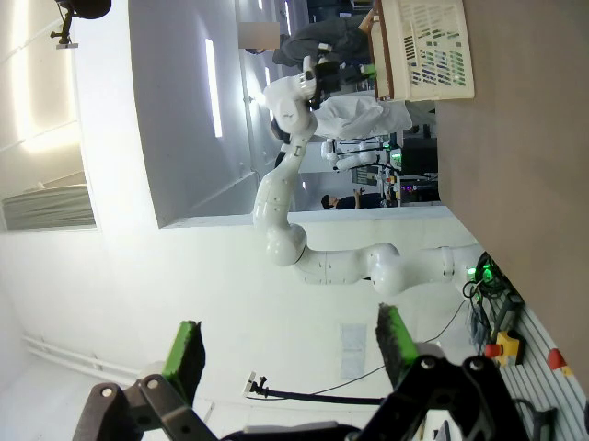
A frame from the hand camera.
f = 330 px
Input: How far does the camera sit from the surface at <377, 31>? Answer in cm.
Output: Estimated at 90.4 centimetres.
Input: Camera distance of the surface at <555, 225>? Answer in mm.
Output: It's about 375 millimetres away.
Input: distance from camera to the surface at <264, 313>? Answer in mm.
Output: I'd say 2330 millimetres.
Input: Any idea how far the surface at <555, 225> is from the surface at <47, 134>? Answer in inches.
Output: Just about 153.5 inches.
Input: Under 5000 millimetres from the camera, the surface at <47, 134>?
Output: Yes
